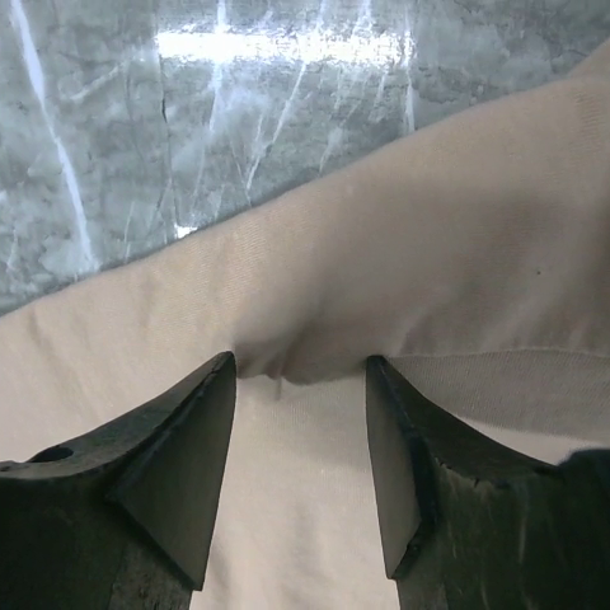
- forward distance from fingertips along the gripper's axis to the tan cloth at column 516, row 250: 0.8cm.
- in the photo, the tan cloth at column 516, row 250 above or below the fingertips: Above.
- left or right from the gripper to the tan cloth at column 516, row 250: Right.
